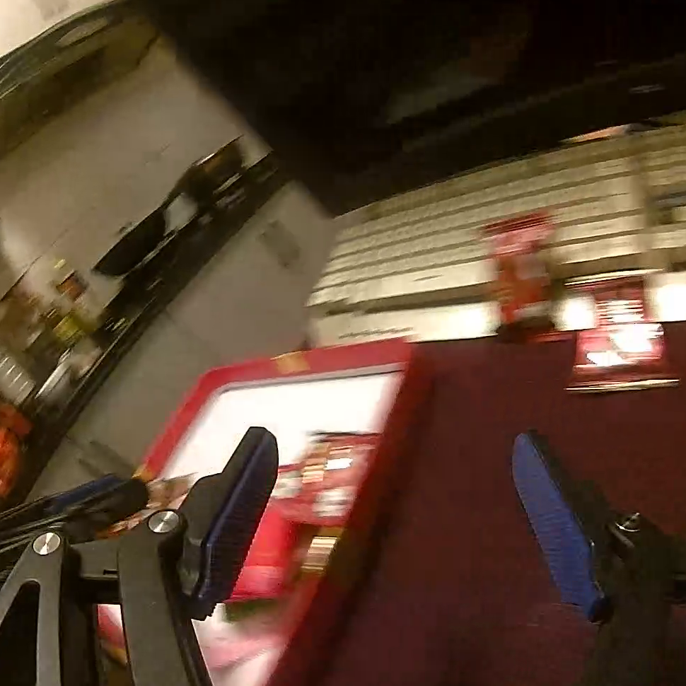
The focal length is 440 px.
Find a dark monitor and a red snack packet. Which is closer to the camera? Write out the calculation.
Dark monitor: pixel (409, 10), depth ~ 26.4 cm
Red snack packet: pixel (522, 285), depth ~ 24.0 cm
Comparison: 24.0 < 26.4
Closer: red snack packet
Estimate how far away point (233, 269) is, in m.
1.10
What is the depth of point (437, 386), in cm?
26.4
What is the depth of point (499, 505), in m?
0.18
